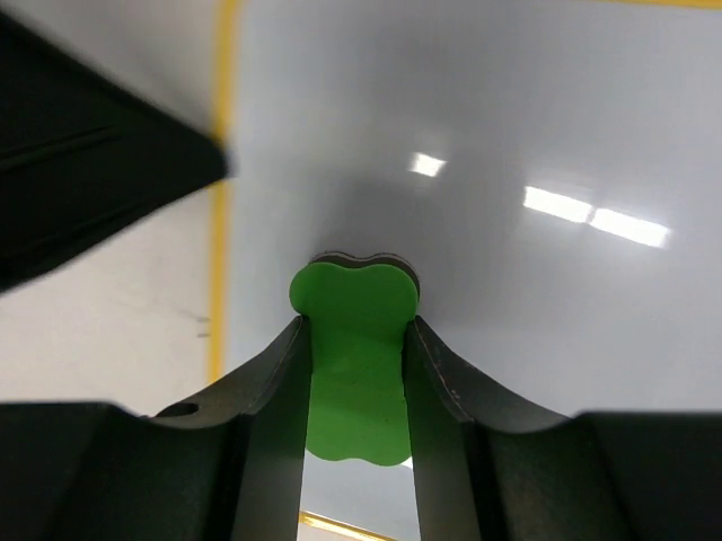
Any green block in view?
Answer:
yes
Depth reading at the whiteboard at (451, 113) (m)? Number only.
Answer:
0.136
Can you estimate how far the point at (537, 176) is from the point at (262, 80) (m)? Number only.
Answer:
0.095
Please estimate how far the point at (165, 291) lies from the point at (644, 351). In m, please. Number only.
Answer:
0.179
